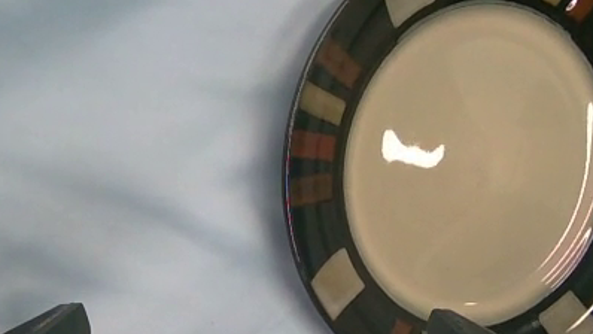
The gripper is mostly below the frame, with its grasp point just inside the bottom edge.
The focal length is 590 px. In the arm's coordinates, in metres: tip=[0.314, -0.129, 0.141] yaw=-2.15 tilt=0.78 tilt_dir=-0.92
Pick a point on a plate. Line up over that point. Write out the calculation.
Plate: at (479, 158)
Going straight down, the gripper lands at: (174, 251)
Gap right in the image ≈ 0.150 m
Gap up in the image ≈ 0.042 m
Image right, in the arm's axes = (cos(yaw), sin(yaw)) = (cos(-2.15), sin(-2.15)) = (-0.547, -0.837)
Image up, in the arm's axes = (-sin(yaw), cos(yaw)) = (0.837, -0.547)
Move = gap right · image right + gap up · image up = 0.150 · (-0.547, -0.837) + 0.042 · (0.837, -0.547) = (-0.047, -0.149) m
Target = tip + move = (0.314, -0.129) + (-0.047, -0.149) = (0.267, -0.278) m
Length of the move = √((-0.047)² + (-0.149)²) = 0.156 m
Lined up to begin with (within 0.02 m)? 0.156 ≥ 0.02, so no
